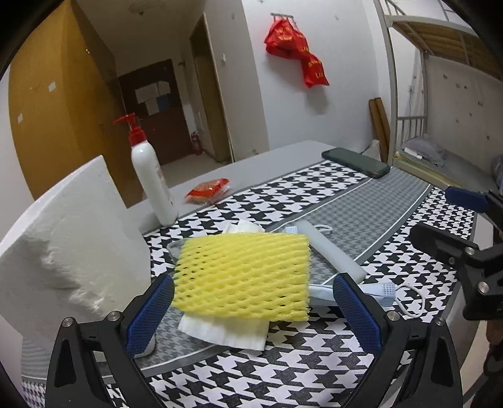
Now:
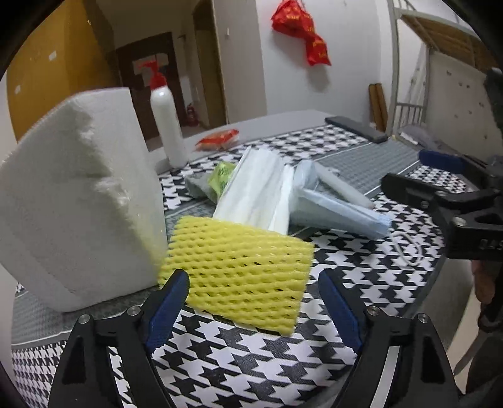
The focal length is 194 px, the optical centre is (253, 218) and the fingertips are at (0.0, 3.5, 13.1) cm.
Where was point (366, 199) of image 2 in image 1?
[358, 267]
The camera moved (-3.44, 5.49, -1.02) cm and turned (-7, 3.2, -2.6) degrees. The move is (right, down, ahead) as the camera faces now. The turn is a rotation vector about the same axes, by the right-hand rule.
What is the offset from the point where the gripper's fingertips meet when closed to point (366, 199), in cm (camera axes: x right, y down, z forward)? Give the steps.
In image 1: (358, 267)
Lens distortion: too large to triangulate
Depth by eye ~ 19.4 cm
Right of the camera ~ 13.0 cm
Down from the camera ~ -2.1 cm
From the fingertips = (right, down, depth) - fingertips = (13.0, -2.1, 19.4) - (0.0, 3.5, 13.1) = (13.0, -5.6, 6.3) cm
Between the fingers? no
